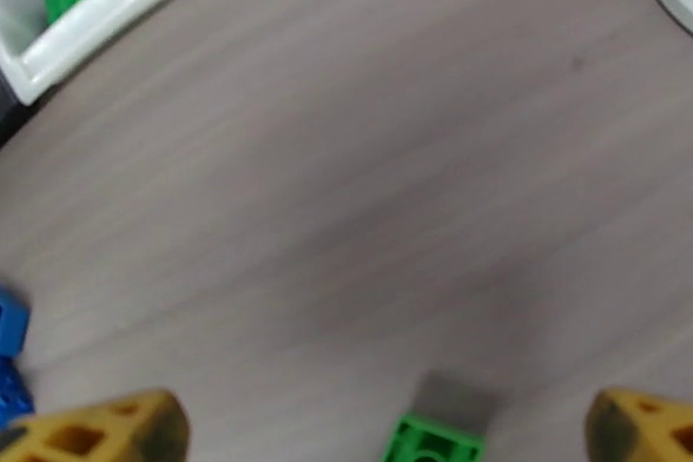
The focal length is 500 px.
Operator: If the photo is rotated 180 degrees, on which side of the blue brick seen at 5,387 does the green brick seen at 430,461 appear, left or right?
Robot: Left
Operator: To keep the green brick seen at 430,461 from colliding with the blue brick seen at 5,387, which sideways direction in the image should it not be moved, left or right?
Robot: Left
